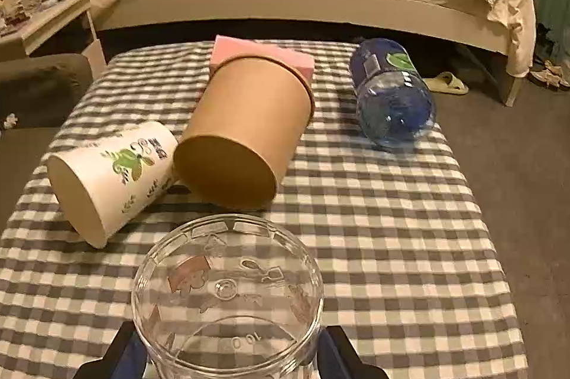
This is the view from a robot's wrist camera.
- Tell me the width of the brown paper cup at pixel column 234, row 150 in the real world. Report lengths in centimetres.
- Somewhere near 7.1 cm.
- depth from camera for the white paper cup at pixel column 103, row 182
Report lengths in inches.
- I'd estimate 8.2 in.
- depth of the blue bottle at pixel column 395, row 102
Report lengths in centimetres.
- I'd estimate 27.0 cm.
